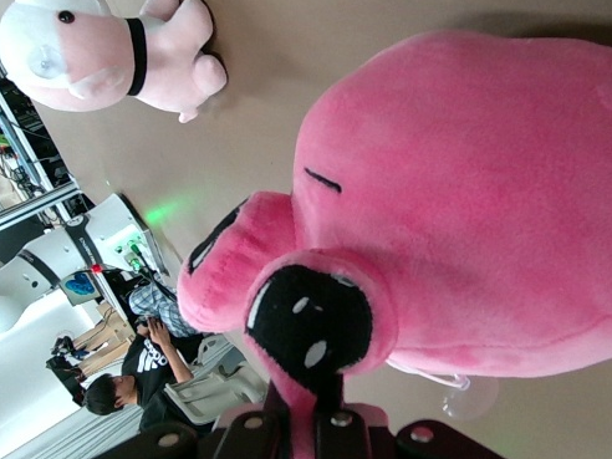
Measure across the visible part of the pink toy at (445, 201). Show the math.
Physical size ≈ 12.9 cm
Edge pixels: (389, 49), (509, 375)
Apparent size = √((509 − 389)² + (375 − 49)²) = 347 px
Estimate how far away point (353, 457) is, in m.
0.10
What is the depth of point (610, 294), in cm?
14.7
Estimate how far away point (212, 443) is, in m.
0.12
